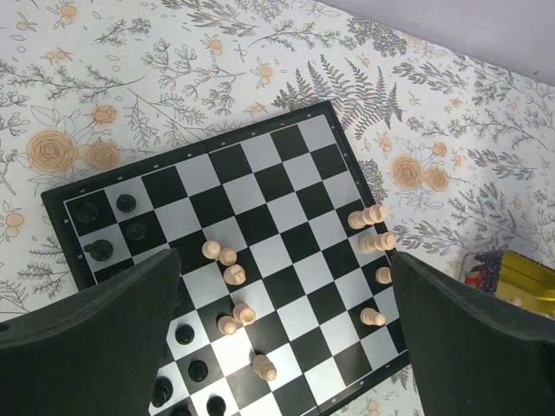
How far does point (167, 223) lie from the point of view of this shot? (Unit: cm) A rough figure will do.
33 cm
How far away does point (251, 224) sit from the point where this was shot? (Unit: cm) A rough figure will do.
35 cm
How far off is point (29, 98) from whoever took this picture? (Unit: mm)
337 mm
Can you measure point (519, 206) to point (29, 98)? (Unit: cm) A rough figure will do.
55 cm
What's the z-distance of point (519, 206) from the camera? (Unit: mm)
455 mm
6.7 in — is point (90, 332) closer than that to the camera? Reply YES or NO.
YES
